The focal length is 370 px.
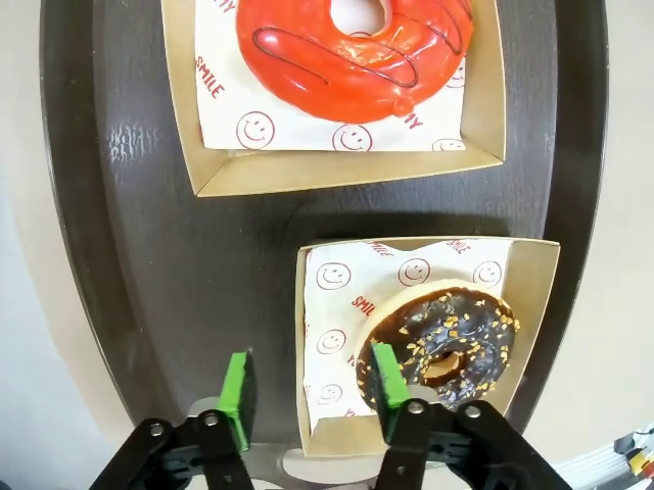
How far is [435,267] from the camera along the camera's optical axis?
0.613 feet

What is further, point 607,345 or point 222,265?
point 607,345

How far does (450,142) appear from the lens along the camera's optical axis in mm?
158

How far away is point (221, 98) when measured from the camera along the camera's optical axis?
0.486 ft

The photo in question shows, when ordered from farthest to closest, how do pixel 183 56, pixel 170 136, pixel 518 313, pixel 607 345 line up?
1. pixel 607 345
2. pixel 518 313
3. pixel 170 136
4. pixel 183 56

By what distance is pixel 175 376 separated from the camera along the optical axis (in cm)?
23.3

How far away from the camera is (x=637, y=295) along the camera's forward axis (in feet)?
0.763

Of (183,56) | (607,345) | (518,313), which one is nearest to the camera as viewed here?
(183,56)

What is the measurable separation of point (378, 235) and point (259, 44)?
0.114 metres

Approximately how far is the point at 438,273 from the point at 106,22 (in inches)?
8.76

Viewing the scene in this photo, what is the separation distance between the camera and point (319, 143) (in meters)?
0.158

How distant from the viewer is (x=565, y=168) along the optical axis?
179 millimetres

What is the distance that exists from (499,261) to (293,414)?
176 mm

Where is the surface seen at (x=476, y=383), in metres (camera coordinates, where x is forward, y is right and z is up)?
(0.194, 0.091, -0.076)

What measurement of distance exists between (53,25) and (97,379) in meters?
0.243

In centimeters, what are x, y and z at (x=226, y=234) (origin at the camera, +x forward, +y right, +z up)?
(19.7, -5.1, 1.0)

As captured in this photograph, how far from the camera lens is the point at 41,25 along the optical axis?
0.125m

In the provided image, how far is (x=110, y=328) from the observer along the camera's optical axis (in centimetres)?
20.9

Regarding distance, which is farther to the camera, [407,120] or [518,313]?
[518,313]

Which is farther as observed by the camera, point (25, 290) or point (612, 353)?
point (612, 353)

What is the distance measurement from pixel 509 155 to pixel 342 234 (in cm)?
10.3

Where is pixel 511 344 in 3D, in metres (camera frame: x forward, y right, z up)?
(0.190, 0.110, -0.053)

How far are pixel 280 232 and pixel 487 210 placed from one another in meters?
0.116
